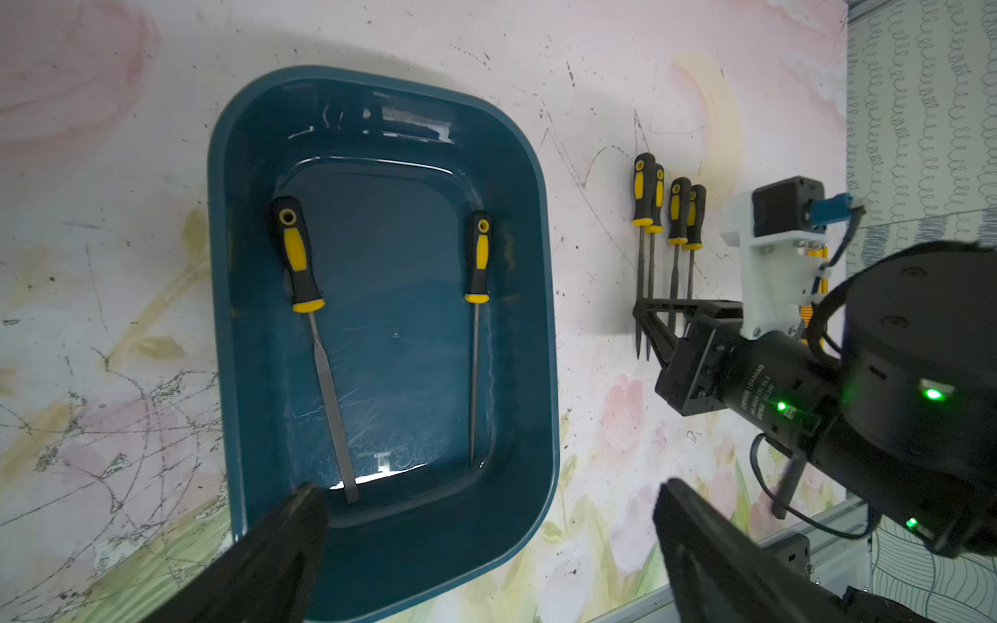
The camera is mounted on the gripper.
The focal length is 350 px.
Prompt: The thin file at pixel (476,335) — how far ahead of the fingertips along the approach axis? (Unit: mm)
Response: roughly 158 millimeters

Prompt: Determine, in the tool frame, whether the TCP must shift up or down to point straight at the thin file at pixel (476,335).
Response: down

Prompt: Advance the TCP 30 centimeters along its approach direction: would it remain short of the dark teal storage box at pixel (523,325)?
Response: no

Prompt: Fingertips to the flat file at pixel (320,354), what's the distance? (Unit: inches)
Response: roughly 6.2 inches

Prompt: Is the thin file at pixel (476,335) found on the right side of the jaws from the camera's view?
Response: no

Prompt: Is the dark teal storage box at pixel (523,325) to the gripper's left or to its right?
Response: right

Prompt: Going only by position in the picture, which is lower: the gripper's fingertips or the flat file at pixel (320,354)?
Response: the gripper's fingertips

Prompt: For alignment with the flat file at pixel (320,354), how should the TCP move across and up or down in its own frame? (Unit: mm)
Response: 104 millimeters left / 34 millimeters down

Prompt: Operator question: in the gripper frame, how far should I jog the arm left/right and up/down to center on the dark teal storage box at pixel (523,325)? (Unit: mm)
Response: 22 millimeters right / 32 millimeters down

